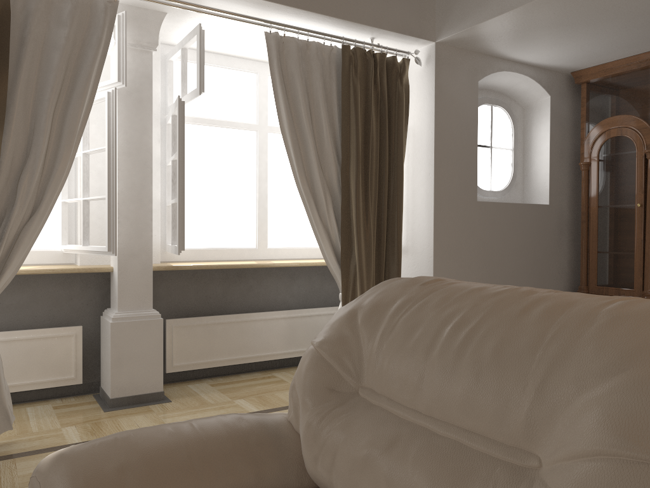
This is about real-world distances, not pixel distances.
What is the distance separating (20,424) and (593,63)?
4.49 metres

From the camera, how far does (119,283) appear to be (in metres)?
3.26

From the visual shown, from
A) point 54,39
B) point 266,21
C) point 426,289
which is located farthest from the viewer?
point 266,21

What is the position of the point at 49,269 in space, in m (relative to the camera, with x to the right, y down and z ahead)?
(-1.56, 0.15, 3.18)

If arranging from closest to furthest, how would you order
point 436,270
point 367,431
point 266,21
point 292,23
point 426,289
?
point 367,431 → point 426,289 → point 266,21 → point 292,23 → point 436,270

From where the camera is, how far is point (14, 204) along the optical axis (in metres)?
2.66

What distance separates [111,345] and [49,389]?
582mm

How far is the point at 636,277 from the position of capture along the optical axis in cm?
408

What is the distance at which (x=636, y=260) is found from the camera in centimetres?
409

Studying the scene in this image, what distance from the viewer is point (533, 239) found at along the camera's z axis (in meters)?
4.36

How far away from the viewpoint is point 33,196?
2.72 m

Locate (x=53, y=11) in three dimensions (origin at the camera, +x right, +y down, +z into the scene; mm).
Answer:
(-1329, -1139, 2757)

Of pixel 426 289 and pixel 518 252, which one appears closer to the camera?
pixel 426 289

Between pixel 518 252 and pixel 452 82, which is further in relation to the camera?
pixel 518 252

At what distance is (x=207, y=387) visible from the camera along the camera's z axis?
3.66 meters

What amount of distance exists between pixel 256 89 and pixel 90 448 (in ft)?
11.3

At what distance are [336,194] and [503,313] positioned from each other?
104 inches

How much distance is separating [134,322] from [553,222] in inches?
127

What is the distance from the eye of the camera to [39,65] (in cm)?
274

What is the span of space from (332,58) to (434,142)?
34.6 inches

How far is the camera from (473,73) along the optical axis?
157 inches

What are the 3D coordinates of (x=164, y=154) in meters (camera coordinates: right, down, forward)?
(-1.10, -0.62, 3.86)

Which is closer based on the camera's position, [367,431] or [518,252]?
[367,431]
